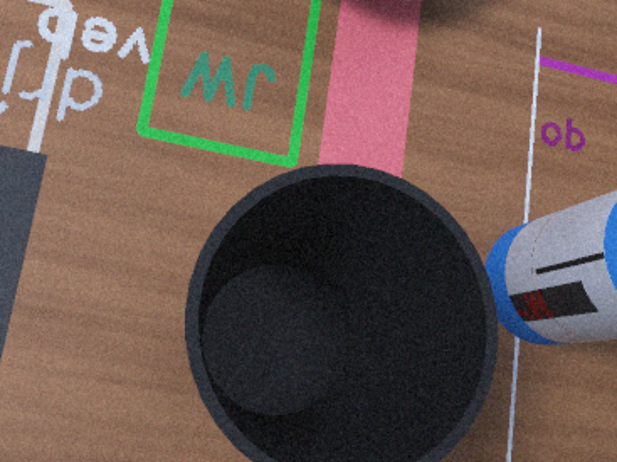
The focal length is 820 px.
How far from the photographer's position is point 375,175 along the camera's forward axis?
0.648 ft

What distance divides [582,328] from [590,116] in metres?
0.098

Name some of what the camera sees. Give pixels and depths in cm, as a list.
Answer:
- cup (342, 328): 26.5 cm
- bottle (612, 264): 21.8 cm

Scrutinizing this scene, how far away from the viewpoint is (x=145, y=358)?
9.90 inches

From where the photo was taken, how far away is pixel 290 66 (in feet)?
0.922

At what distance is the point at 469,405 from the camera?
0.193 metres

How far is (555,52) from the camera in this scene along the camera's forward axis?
1.018ft

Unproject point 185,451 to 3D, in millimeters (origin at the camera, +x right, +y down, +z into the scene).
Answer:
(-37, 66, 250)

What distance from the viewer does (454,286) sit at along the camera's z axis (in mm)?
209

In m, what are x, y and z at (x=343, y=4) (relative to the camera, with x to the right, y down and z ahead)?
(0.013, -0.081, 0.291)

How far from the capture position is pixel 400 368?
0.754 ft

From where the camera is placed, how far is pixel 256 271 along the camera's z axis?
26.1 cm
